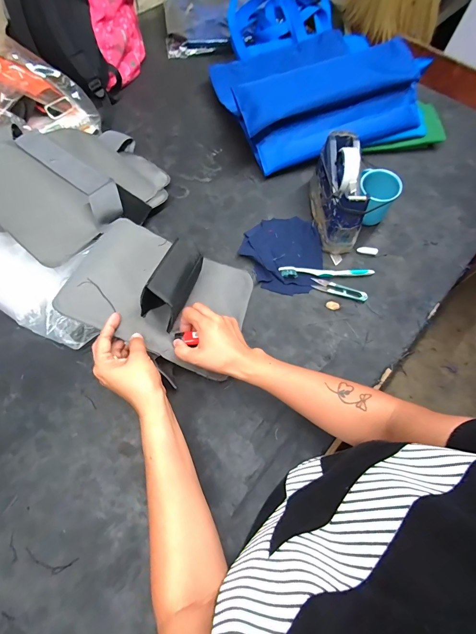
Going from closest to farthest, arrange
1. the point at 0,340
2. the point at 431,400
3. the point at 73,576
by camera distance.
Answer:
the point at 73,576, the point at 0,340, the point at 431,400

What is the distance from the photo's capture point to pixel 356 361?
0.50 m

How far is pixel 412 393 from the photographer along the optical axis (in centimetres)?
130.6

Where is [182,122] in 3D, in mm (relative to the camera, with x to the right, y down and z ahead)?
(-138, -480, 750)

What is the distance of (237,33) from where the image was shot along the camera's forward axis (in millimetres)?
820

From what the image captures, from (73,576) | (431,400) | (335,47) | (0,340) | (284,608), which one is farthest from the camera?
(431,400)

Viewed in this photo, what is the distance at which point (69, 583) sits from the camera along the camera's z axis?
37.1 cm

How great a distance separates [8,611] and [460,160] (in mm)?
1114

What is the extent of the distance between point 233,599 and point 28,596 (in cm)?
31.4

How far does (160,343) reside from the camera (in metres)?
0.44

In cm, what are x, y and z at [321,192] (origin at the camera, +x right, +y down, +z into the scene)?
(16.2, -24.2, 59.1)

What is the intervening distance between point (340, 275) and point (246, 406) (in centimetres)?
29.4

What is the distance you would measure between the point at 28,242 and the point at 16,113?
309 mm

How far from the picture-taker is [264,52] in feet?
2.65

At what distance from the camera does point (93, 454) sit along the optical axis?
43.5cm

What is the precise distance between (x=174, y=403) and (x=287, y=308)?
0.25m

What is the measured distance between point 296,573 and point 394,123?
2.747ft

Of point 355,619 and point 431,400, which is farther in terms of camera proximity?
point 431,400

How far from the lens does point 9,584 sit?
1.204ft

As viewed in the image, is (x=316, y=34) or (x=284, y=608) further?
(x=316, y=34)

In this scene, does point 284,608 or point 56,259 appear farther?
point 56,259

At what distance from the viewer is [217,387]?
18.86 inches

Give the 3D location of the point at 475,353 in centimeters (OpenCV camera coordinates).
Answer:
(105.8, 16.2, 135.6)
